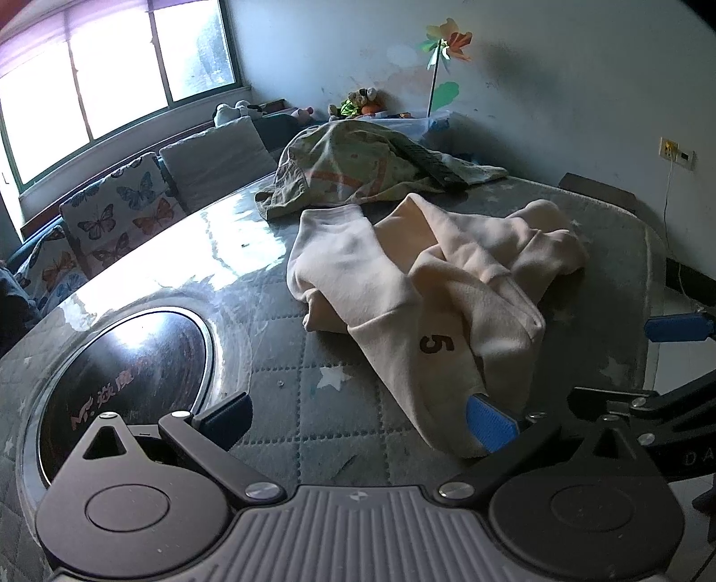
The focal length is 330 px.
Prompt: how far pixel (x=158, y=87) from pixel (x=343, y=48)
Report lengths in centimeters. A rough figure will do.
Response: 154

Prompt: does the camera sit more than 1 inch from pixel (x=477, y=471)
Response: Yes.

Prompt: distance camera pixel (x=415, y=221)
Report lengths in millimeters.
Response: 294

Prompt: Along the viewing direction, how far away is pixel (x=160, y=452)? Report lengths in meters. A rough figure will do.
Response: 0.08

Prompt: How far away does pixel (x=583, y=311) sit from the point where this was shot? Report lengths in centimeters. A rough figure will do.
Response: 23

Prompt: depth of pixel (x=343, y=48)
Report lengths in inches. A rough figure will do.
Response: 62

